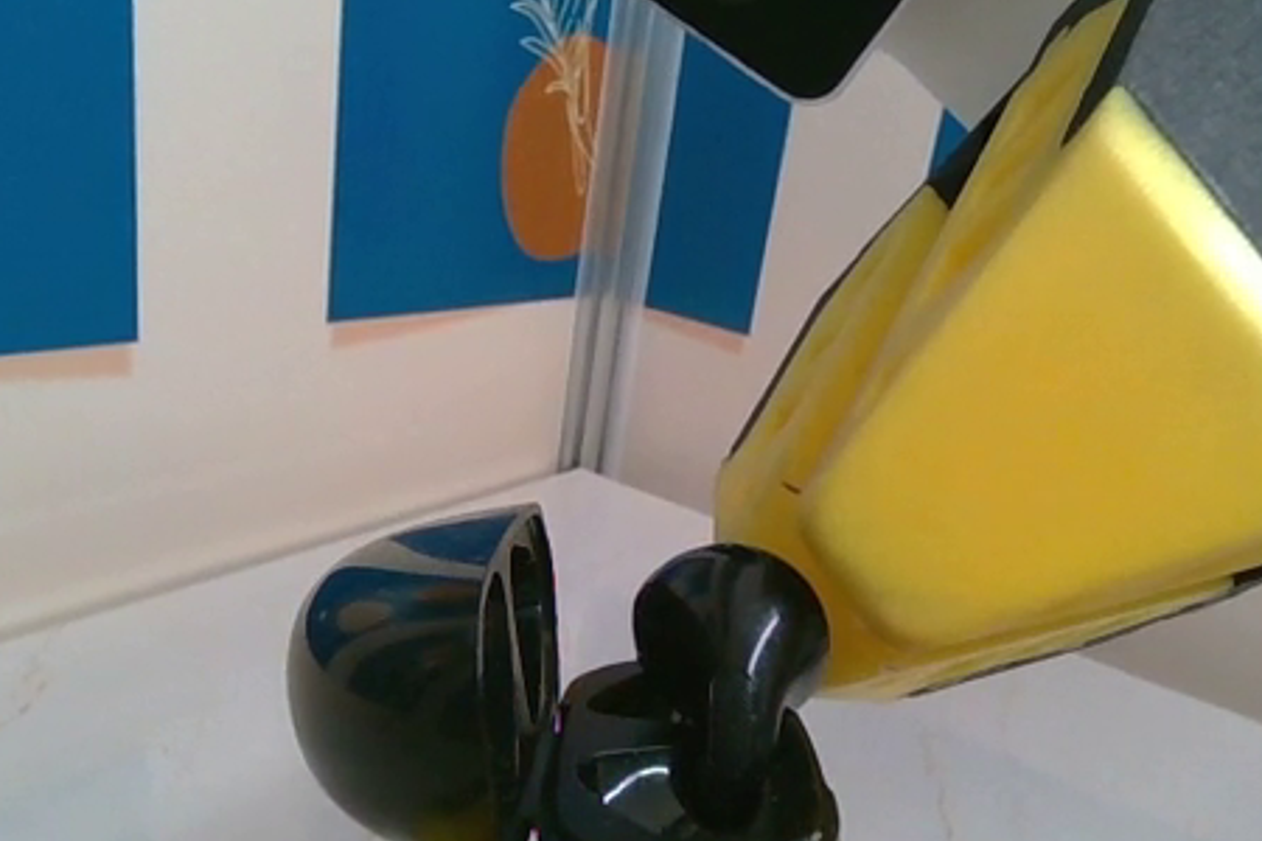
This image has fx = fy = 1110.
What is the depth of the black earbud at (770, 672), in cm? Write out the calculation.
Actual span ≈ 1.2 cm
Opposite edges: (668, 703), (827, 656)
Apparent span = √((827 - 668)² + (703 - 656)²) = 166 px
Depth = focal length × actual span / apparent span = 1110 × 1.2 / 166 = 8.0 cm
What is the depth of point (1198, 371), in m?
0.073
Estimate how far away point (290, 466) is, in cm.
68.2
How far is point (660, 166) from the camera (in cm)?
84.6
